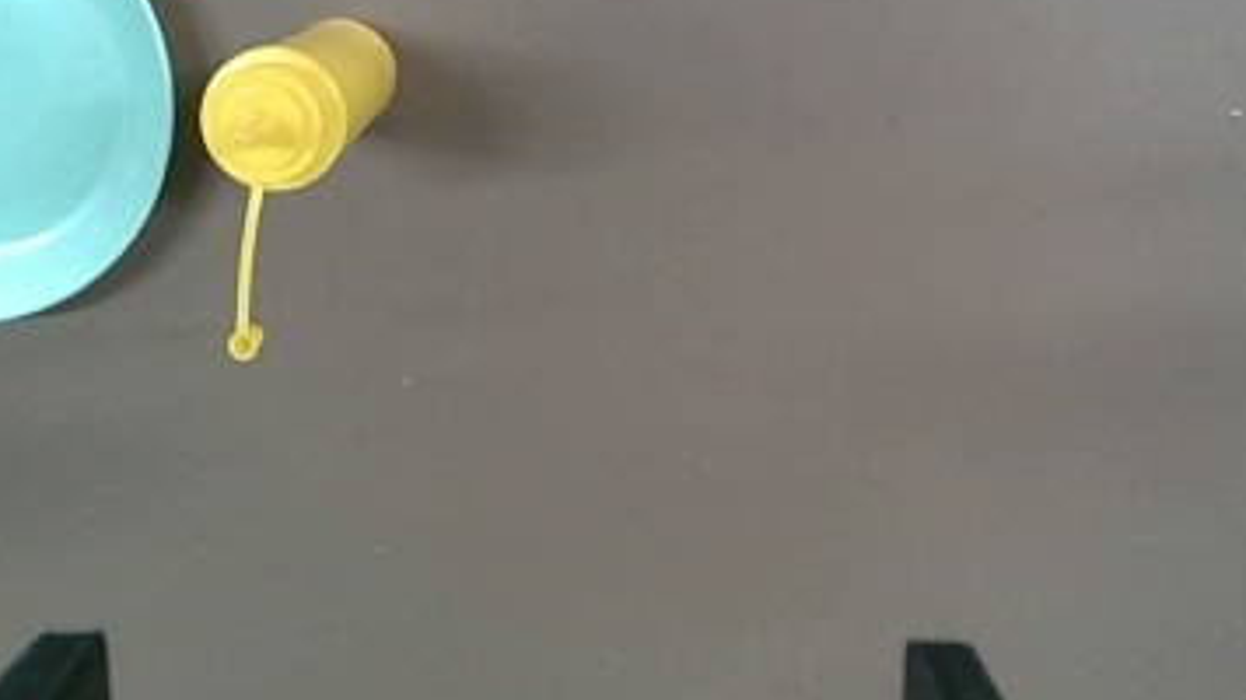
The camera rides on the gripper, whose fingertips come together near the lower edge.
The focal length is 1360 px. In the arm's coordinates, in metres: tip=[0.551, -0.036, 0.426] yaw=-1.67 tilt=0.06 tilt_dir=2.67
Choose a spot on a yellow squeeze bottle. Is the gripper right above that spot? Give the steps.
Yellow squeeze bottle: pixel (292, 103)
Where the gripper would land: (593, 147)
Offset right in the picture ≈ -0.092 m
Offset up in the picture ≈ 0.038 m
Picture right, in the arm's axes = (cos(yaw), sin(yaw)) = (cos(-1.67), sin(-1.67)) = (-0.099, -0.995)
Picture up, in the arm's axes = (-sin(yaw), cos(yaw)) = (0.995, -0.099)
Move = offset right × picture right + offset up × picture up = -0.092 × (-0.099, -0.995) + 0.038 × (0.995, -0.099) = (0.047, 0.088) m
New position = tip + move = (0.551, -0.036) + (0.047, 0.088) = (0.598, 0.052) m
Distance to move = √(0.047² + 0.088²) = 0.100 m
Lined up (within 0.02 m)? 0.100 ≥ 0.02, so no
